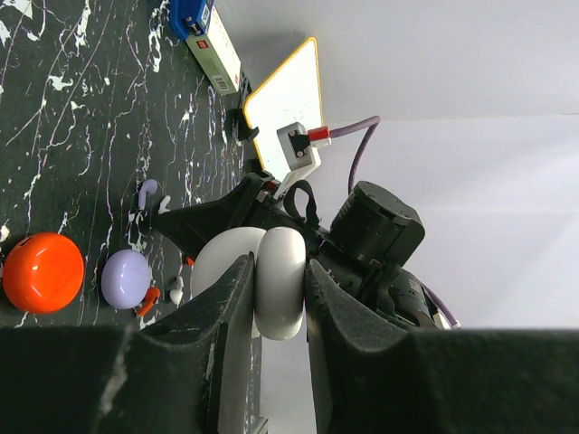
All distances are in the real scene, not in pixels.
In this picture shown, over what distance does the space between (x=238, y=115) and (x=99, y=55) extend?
37.9 centimetres

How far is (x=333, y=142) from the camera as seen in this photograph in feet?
3.081

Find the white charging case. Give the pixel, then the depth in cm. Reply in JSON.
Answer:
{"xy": [280, 294], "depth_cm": 12.7}

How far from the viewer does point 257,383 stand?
2.543 ft

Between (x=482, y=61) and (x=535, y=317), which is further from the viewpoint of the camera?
(x=535, y=317)

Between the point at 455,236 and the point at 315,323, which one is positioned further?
the point at 455,236

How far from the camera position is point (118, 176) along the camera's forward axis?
30.8 cm

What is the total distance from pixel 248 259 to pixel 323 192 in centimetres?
78.5

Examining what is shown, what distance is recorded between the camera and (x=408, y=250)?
1.012ft

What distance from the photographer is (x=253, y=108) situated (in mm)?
612

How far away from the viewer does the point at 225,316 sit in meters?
0.085

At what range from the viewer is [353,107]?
0.869 metres

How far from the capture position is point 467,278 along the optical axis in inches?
31.31

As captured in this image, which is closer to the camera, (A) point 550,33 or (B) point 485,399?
(B) point 485,399

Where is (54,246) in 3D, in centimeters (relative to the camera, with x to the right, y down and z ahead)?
(-13.9, 1.6, 21.4)

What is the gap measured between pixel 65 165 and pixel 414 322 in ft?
1.003

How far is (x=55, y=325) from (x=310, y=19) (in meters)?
0.600

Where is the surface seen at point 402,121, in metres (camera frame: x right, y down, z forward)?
(0.309, -0.254, 0.917)
